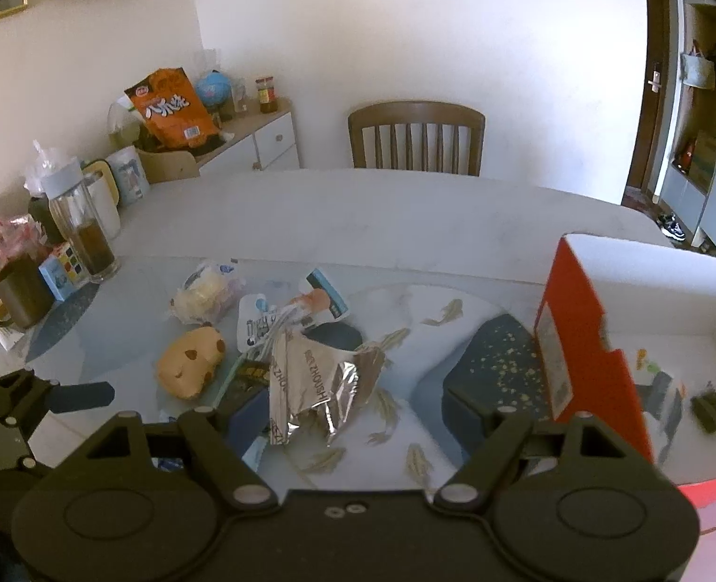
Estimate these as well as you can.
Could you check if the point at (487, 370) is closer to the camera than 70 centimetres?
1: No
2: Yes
2
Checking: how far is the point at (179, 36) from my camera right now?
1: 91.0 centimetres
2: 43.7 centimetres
1
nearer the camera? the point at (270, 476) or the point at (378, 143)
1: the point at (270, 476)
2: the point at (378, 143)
1
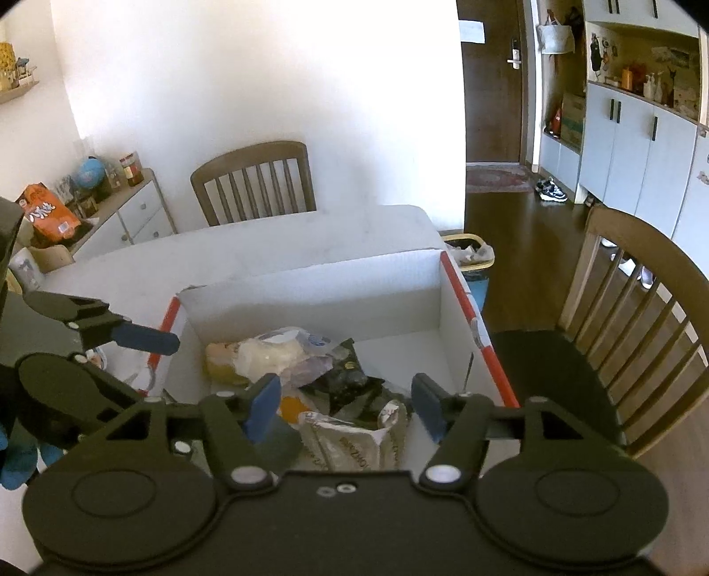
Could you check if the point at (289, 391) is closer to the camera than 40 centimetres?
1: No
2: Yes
2
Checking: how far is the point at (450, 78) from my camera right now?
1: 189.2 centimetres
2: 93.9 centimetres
2
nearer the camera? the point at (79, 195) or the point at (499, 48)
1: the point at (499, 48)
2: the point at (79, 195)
2
